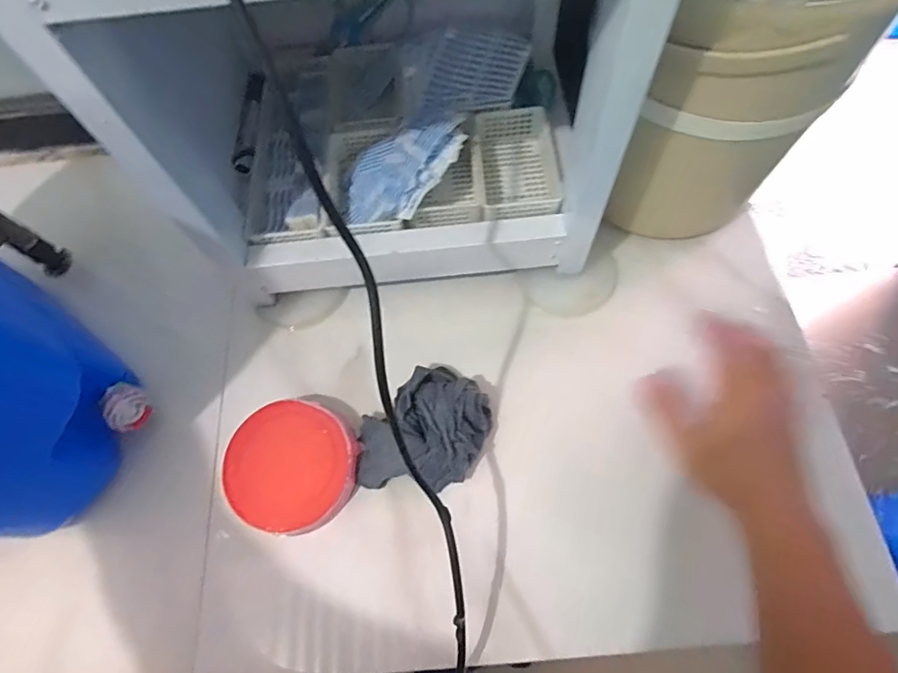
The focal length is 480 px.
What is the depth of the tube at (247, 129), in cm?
51.0
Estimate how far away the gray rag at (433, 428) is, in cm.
45.0
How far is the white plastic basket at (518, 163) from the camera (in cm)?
49.7
